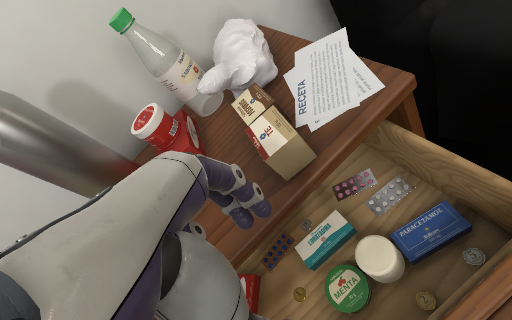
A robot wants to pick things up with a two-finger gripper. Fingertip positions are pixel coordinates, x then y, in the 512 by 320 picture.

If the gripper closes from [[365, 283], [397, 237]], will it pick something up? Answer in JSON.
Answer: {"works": true}

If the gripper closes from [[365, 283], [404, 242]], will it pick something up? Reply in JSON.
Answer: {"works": true}

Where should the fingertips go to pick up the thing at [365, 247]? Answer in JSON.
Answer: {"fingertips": [[362, 279], [399, 240]]}

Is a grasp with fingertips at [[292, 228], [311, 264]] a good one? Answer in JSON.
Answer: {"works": false, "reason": "finger_hits_object"}

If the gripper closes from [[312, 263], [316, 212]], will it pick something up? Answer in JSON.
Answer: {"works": false, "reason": "finger_hits_object"}

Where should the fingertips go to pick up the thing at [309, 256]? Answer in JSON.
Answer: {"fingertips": [[315, 223], [341, 259]]}

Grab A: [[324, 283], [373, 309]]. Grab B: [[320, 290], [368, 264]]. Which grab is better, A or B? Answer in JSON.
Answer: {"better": "A", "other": "blocked"}

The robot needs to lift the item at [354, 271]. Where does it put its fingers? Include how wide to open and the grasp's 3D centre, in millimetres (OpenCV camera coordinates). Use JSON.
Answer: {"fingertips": [[323, 279], [377, 307]], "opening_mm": 85, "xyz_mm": [138, 198, 421]}

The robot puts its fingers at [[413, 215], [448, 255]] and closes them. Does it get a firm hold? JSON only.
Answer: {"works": true}

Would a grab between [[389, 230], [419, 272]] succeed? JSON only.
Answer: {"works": false, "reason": "blocked"}

